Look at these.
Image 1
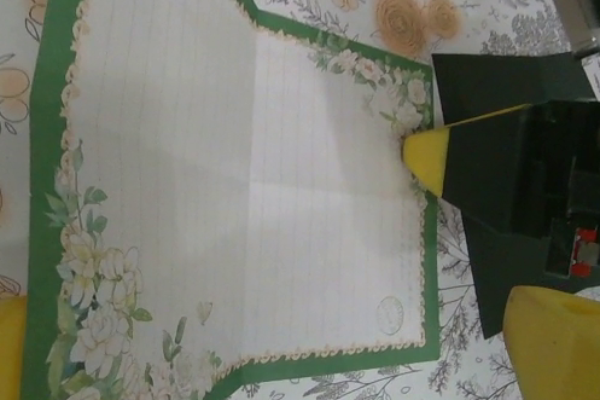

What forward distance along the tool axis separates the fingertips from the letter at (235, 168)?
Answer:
Roughly 11.0cm.
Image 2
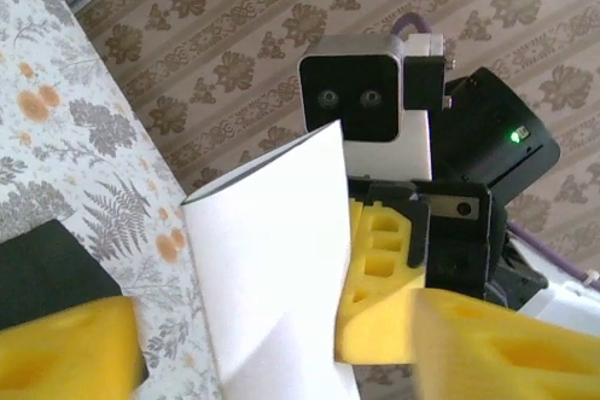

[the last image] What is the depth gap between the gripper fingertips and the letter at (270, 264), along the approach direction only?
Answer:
Approximately 1.3cm.
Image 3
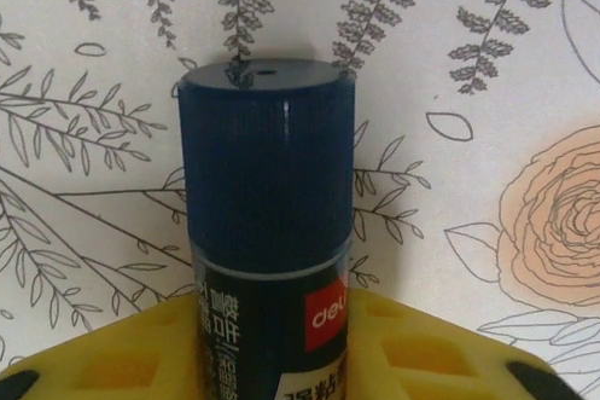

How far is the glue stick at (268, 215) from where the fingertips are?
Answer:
Around 3.9cm to the glue stick at (268, 215).
